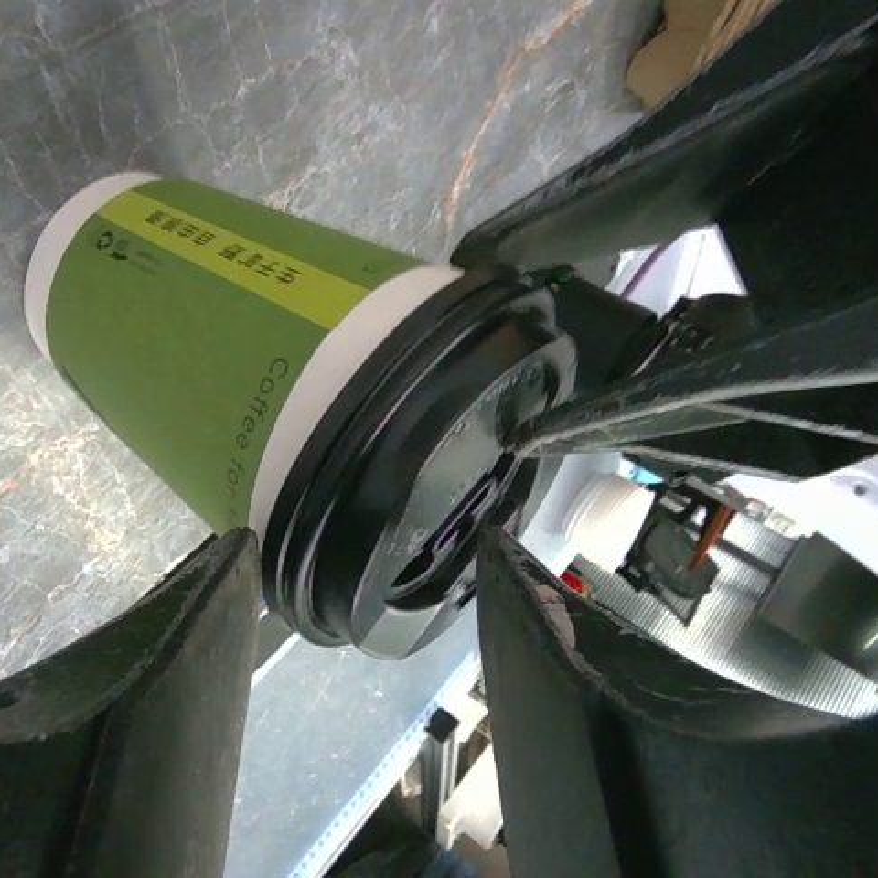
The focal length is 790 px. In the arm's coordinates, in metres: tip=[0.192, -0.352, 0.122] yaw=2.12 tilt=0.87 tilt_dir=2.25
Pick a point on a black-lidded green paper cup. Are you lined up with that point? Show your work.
Black-lidded green paper cup: pixel (189, 348)
Spot straight below the gripper: (364, 540)
Gap right in the picture ~ 0.003 m
Gap up in the picture ~ 0.020 m
Picture right, in the arm's axes = (cos(yaw), sin(yaw)) = (cos(2.12), sin(2.12)) = (-0.522, 0.853)
Picture up, in the arm's axes = (-sin(yaw), cos(yaw)) = (-0.853, -0.522)
Move = gap right * picture right + gap up * picture up = 0.003 * (-0.522, 0.853) + 0.020 * (-0.853, -0.522) = (-0.019, -0.008) m
Goal = tip + move = (0.192, -0.352) + (-0.019, -0.008) = (0.173, -0.360) m
Length of the move = sqrt((-0.019)**2 + (-0.008)**2) = 0.021 m
Lined up (within 0.02 m)? 0.021 >= 0.02, so no
